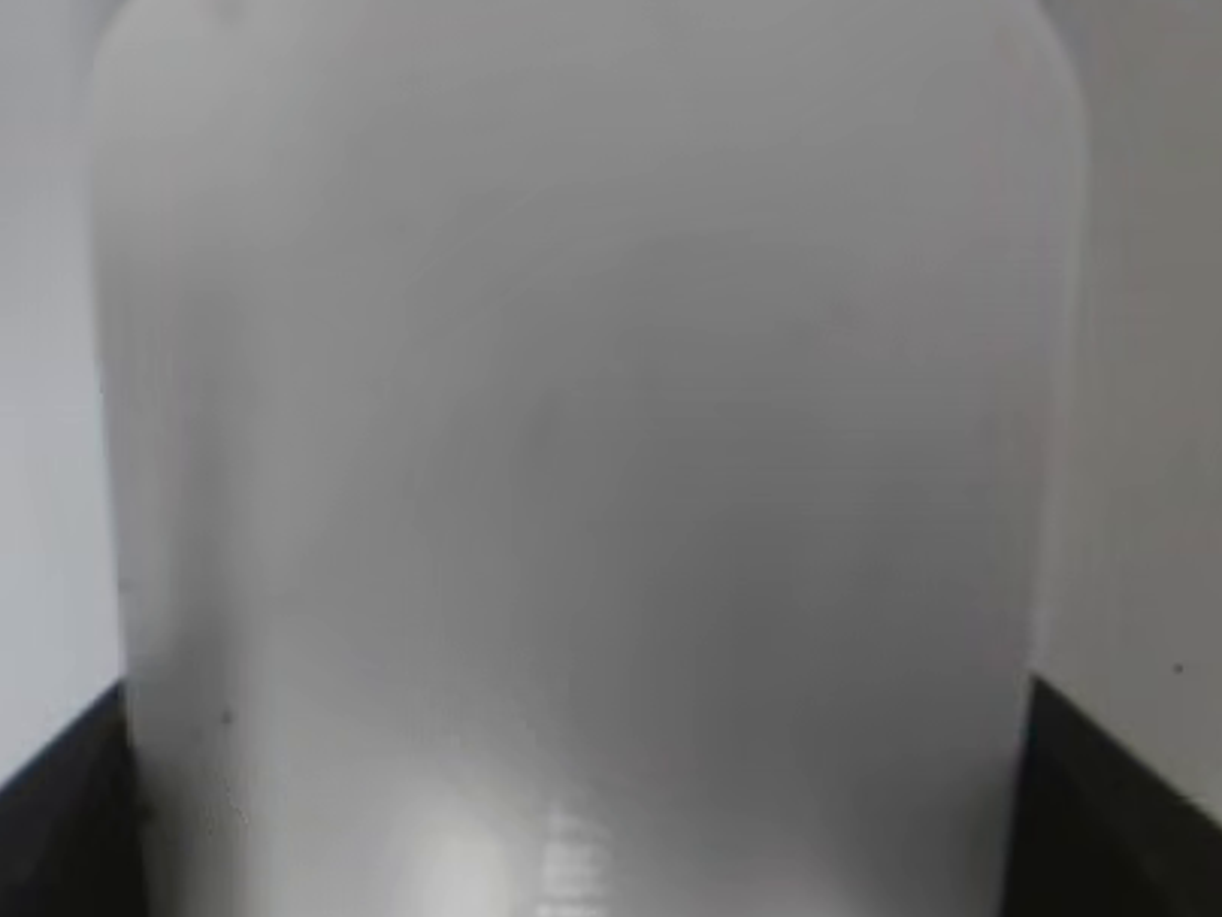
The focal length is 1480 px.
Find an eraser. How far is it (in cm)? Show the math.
Pixel: (579, 476)
Edge pixels: (122, 567), (1035, 567)
Size in the image = 1035 - 122 = 913 px
Real size ~ 6.1 cm
Distance from the camera = focal length * real size / size in the image = 1480 * 6.1 / 913 = 9.9 cm
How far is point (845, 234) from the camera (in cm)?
9.3
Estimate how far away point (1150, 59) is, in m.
0.130
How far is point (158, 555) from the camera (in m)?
0.098
